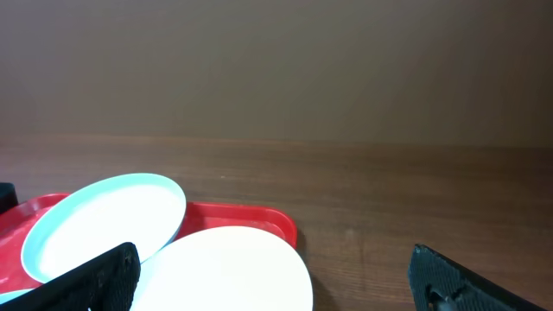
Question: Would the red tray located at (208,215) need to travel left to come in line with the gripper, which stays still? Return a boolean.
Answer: false

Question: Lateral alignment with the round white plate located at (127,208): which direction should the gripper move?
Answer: left

